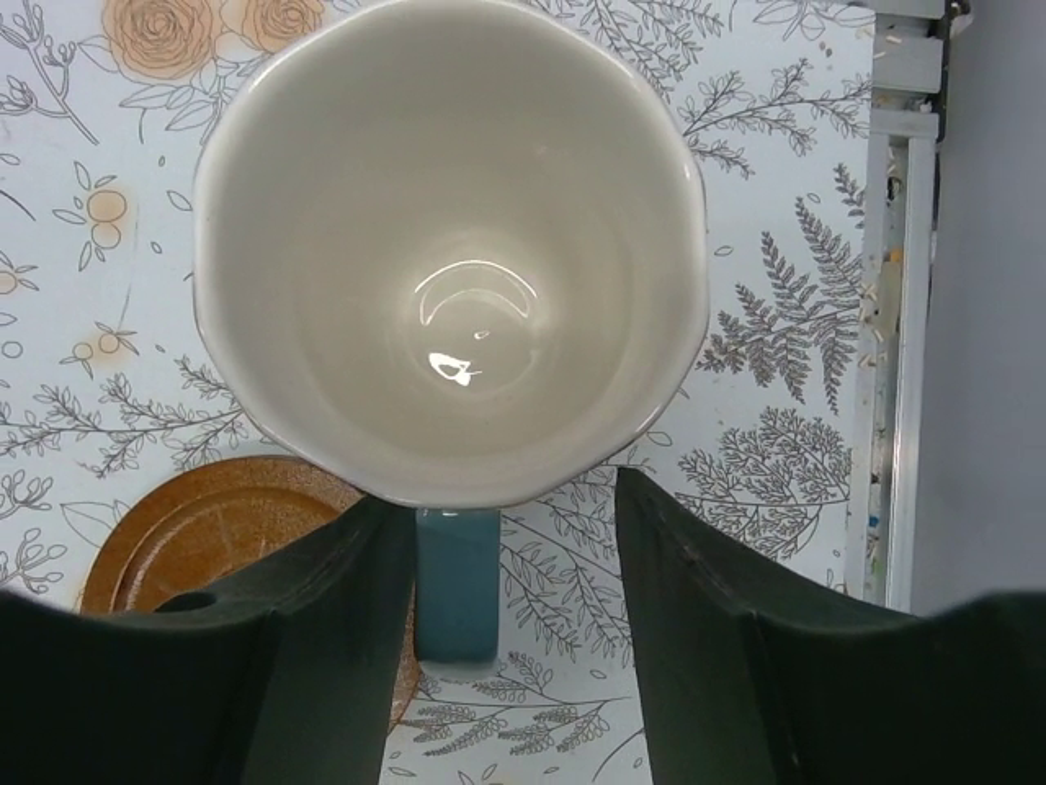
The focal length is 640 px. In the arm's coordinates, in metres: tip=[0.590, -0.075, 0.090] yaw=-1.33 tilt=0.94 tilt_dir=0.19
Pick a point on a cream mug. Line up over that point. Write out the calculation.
Cream mug: pixel (451, 287)
Spot straight below the gripper: (517, 482)
Gap right in the picture ≈ -0.015 m
Gap up in the picture ≈ 0.043 m
Picture right, in the arm's axes = (cos(yaw), sin(yaw)) = (cos(-1.33), sin(-1.33)) = (0.238, -0.971)
Picture up, in the arm's axes = (-sin(yaw), cos(yaw)) = (0.971, 0.238)
Move = gap right × picture right + gap up × picture up = -0.015 × (0.238, -0.971) + 0.043 × (0.971, 0.238) = (0.038, 0.025) m
New position = tip + move = (0.590, -0.075) + (0.038, 0.025) = (0.628, -0.050) m
Length of the move = √(0.038² + 0.025²) = 0.045 m
Lined up already (within 0.02 m)? 0.045 ≥ 0.02, so no
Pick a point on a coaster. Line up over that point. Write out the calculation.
Coaster: pixel (223, 514)
Spot straight below the gripper: (517, 482)
Gap right in the picture ≈ -0.092 m
Gap up in the picture ≈ -0.014 m
Picture right, in the arm's axes = (cos(yaw), sin(yaw)) = (cos(-1.33), sin(-1.33)) = (0.238, -0.971)
Picture up, in the arm's axes = (-sin(yaw), cos(yaw)) = (0.971, 0.238)
Move = gap right × picture right + gap up × picture up = -0.092 × (0.238, -0.971) + (-0.014) × (0.971, 0.238) = (-0.035, 0.086) m
New position = tip + move = (0.590, -0.075) + (-0.035, 0.086) = (0.555, 0.011) m
Length of the move = √((-0.035)² + 0.086²) = 0.093 m
Lined up already (within 0.02 m)? 0.093 ≥ 0.02, so no
